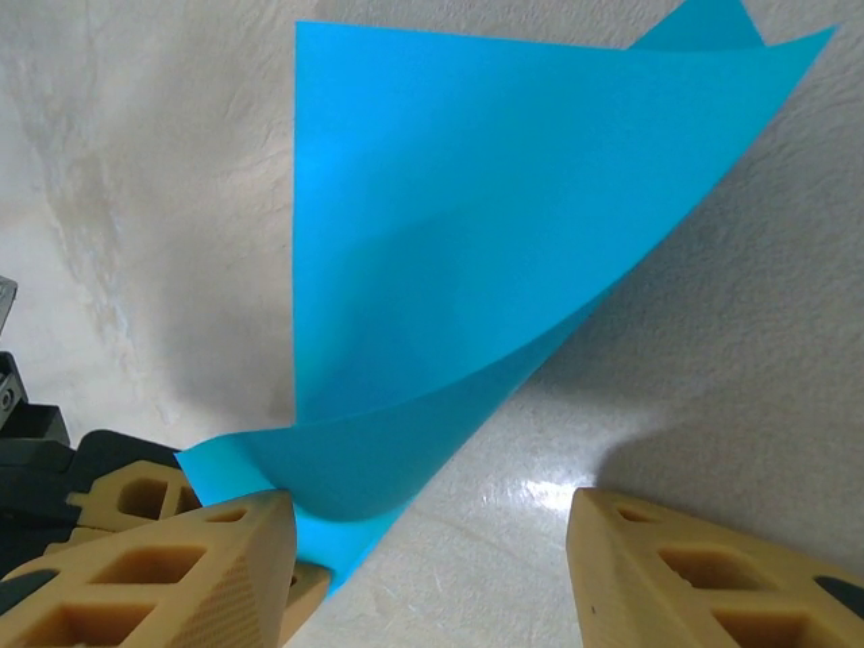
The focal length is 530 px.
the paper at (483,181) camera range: 90 mm.
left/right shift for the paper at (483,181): 8 mm right.
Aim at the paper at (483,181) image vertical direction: Up.
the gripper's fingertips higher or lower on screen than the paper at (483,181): Lower.
